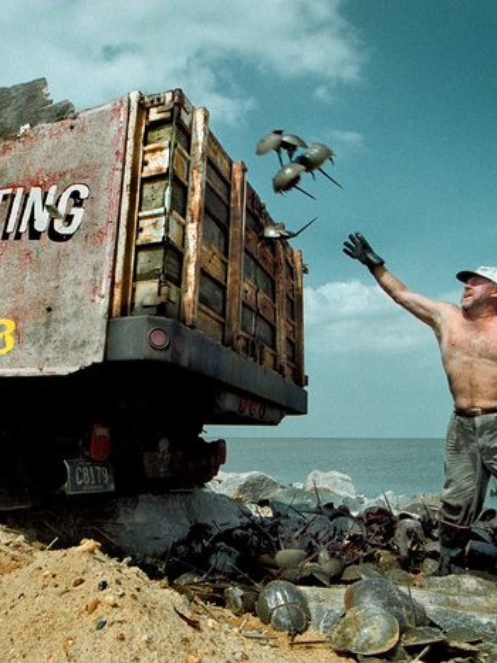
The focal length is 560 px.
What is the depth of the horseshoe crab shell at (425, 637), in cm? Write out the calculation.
Edges: (400, 638), (444, 635)
Actual size ~ 20.9 cm
Size in the image = sqrt((444 - 400)**2 + (638 - 635)**2) = 44 px
Distance from the camera = focal length * actual size / size in the image = 560 * 20.9 / 44 = 266.0 cm
